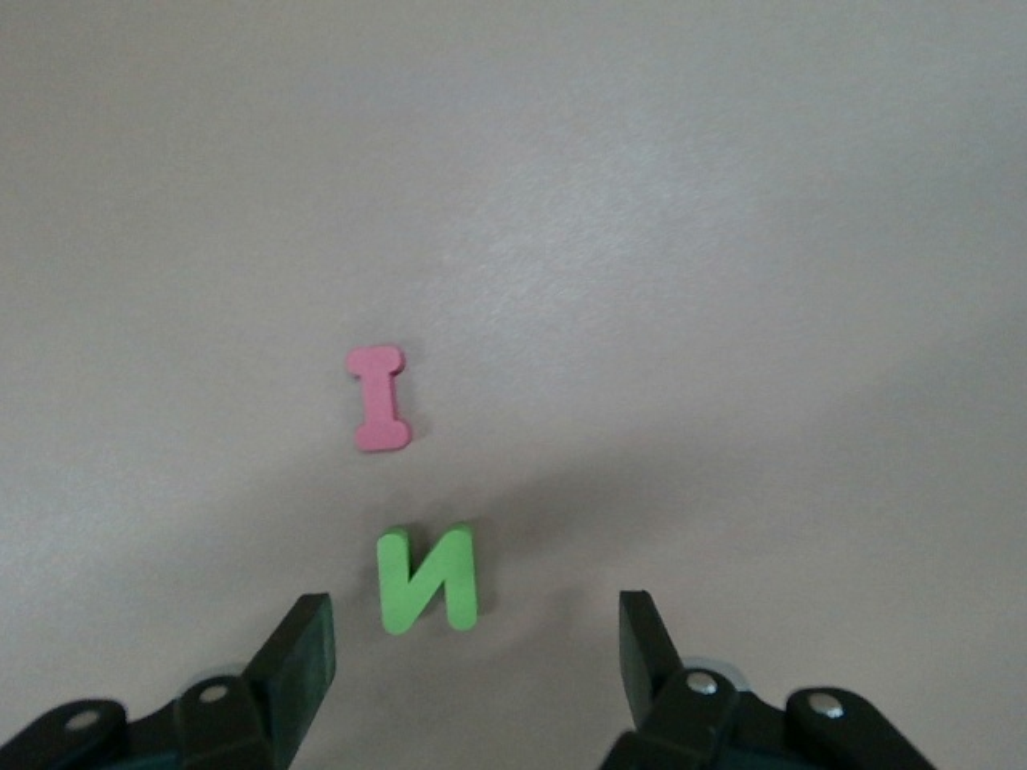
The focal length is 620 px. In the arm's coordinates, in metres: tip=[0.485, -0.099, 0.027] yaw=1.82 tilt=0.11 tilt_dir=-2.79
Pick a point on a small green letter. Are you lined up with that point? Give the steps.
Small green letter: at (446, 568)
Going straight down, the gripper lands at: (483, 572)
Offset right in the picture: about -0.011 m
Offset up in the picture: about 0.004 m
Picture right, in the arm's axes = (cos(yaw), sin(yaw)) = (cos(1.82), sin(1.82)) = (-0.247, 0.969)
Picture up, in the arm's axes = (-sin(yaw), cos(yaw)) = (-0.969, -0.247)
Move = offset right * picture right + offset up * picture up = -0.011 * (-0.247, 0.969) + 0.004 * (-0.969, -0.247) = (-0.001, -0.012) m
Goal = tip + move = (0.485, -0.099) + (-0.001, -0.012) = (0.484, -0.111) m
Distance to move = sqrt((-0.001)^2 + (-0.012)^2) = 0.012 m
Lined up (within 0.02 m)? 0.012 < 0.02, so yes
